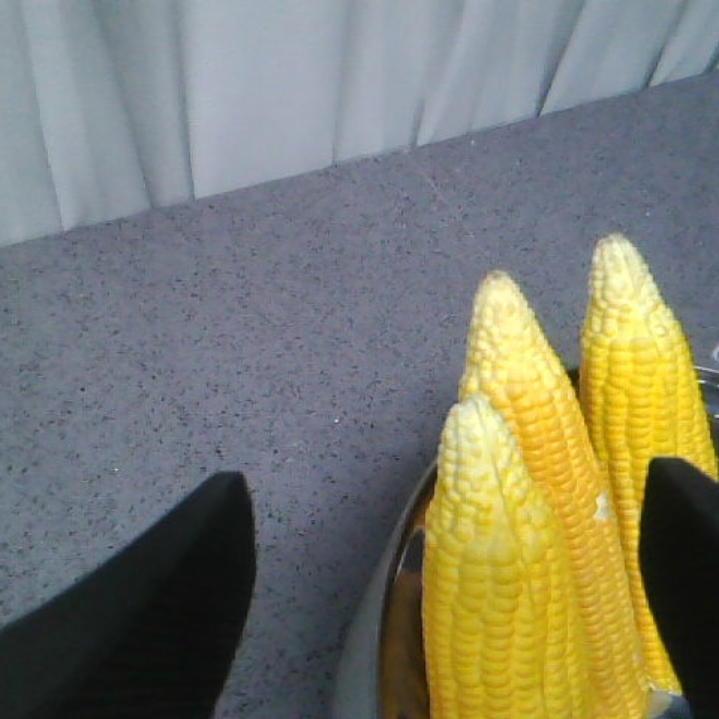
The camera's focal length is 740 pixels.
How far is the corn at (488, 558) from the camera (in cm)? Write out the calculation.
Actual size ≈ 4.0 cm
Endpoints: (424, 563), (567, 554)
Size in the image = √((567 - 424)² + (563 - 554)²) = 143 px
Depth = focal length × actual size / size in the image = 740 × 4.0 / 143 = 20.7 cm
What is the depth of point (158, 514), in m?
0.37
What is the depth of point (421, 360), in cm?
46.0
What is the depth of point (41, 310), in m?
0.44
